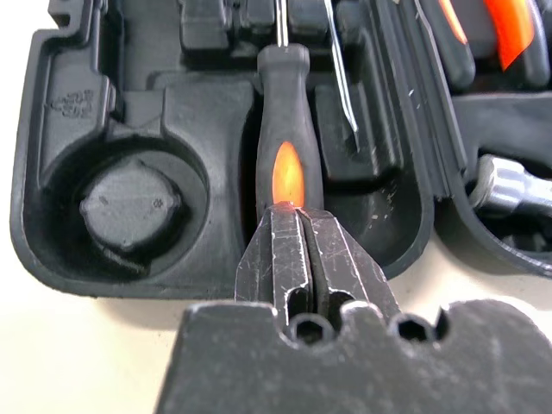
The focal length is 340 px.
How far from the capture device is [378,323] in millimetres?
48

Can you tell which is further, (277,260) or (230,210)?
(230,210)

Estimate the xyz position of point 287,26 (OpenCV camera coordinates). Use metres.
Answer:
(0.007, -0.080, 0.150)

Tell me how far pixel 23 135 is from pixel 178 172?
5.3 cm

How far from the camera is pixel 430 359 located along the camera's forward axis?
0.043 m

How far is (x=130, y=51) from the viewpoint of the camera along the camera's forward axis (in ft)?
0.528

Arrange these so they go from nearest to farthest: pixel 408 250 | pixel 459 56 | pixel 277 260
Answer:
pixel 277 260
pixel 408 250
pixel 459 56

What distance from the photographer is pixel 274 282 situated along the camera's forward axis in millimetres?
63

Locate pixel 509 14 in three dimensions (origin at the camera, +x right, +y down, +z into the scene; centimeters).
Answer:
(11.1, -8.9, 15.7)

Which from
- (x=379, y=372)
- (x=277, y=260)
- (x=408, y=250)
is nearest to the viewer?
(x=379, y=372)

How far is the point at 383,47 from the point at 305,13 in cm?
3.8

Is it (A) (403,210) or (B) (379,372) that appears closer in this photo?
(B) (379,372)

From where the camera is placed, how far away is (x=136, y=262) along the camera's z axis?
121 millimetres

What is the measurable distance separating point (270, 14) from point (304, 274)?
13.1 centimetres

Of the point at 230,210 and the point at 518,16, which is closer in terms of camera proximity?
the point at 230,210

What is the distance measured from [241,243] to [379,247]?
0.053 m

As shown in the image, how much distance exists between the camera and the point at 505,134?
5.25 inches

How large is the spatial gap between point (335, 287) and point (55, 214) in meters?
0.107

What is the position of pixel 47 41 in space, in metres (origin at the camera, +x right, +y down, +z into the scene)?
(-0.087, -0.064, 0.131)

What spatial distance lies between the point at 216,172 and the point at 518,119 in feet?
0.406

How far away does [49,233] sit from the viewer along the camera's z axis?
116mm

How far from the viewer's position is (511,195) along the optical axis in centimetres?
12.4

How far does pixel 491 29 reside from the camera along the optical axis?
0.527 feet
